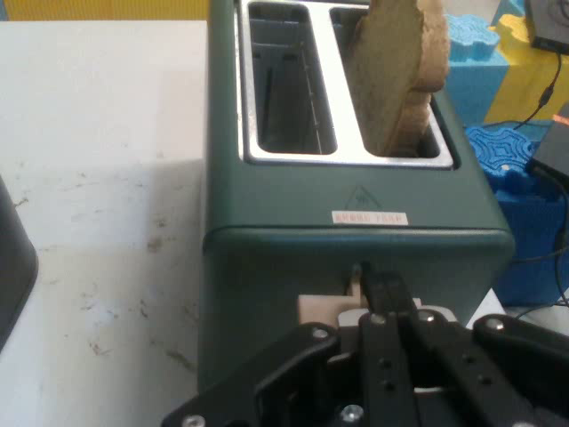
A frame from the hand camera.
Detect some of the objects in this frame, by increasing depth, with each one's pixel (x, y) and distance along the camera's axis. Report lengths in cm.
green toaster: [296, 200], 21.7 cm
bread slice: [397, 57], 26.3 cm
black electronic device: [19, 262], 32.8 cm
blue foam block: [533, 209], 84.0 cm
blue foam block: [477, 71], 108.4 cm
yellow foam block: [531, 70], 110.2 cm

